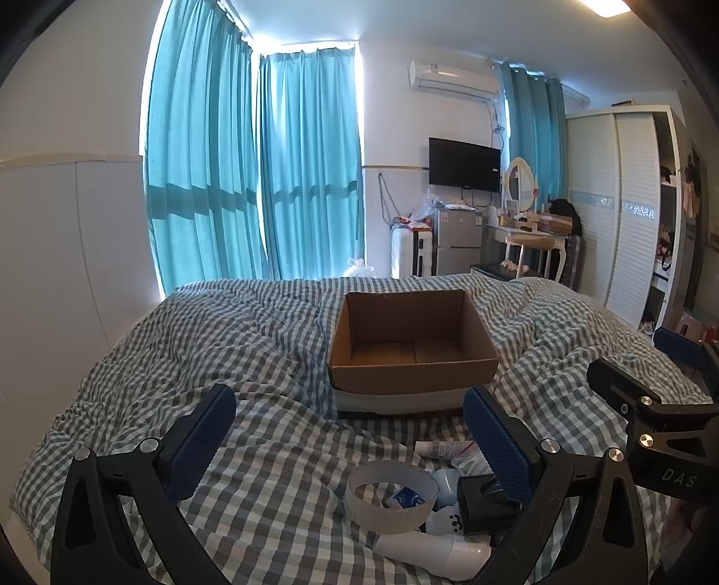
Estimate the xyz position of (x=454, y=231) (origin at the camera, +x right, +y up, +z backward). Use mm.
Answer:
(831, 606, -2016)

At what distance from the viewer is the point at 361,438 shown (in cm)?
31.3

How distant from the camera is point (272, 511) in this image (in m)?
0.170

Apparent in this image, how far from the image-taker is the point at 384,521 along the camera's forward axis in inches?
6.68

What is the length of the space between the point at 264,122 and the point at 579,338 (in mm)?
2630

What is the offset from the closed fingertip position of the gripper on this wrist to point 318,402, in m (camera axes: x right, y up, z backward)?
(-0.046, -0.110, -0.277)

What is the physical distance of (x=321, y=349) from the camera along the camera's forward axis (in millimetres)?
522

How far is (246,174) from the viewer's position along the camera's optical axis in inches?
76.58

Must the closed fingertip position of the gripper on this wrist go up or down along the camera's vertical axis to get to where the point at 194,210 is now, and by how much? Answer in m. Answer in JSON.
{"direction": "up", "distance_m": 0.531}

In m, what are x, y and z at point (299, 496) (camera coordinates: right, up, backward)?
(-0.042, -0.160, -0.193)

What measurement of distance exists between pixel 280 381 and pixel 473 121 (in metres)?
2.726

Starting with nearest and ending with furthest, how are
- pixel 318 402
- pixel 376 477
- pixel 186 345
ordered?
pixel 376 477 < pixel 318 402 < pixel 186 345

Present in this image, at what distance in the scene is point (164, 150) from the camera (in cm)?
86.9

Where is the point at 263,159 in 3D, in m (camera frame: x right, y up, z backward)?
(-0.758, 1.321, -2.122)

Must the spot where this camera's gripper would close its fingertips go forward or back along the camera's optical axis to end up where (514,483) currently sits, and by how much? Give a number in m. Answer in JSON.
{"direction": "back", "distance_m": 0.071}

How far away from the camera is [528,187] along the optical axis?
2.105 m

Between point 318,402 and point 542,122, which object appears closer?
point 318,402

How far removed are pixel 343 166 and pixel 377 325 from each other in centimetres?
219.7

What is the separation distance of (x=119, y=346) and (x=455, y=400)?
2.446 feet

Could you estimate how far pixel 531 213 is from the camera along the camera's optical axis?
2.145 m

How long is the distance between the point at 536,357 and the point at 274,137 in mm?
2556

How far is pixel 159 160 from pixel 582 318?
1519 mm

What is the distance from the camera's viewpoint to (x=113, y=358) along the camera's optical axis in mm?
473

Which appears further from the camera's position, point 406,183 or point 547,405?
point 406,183

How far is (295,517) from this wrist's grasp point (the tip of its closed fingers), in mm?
145

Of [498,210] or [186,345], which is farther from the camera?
[498,210]

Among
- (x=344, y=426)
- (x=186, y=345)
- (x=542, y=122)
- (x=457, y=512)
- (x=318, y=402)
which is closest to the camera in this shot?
(x=457, y=512)
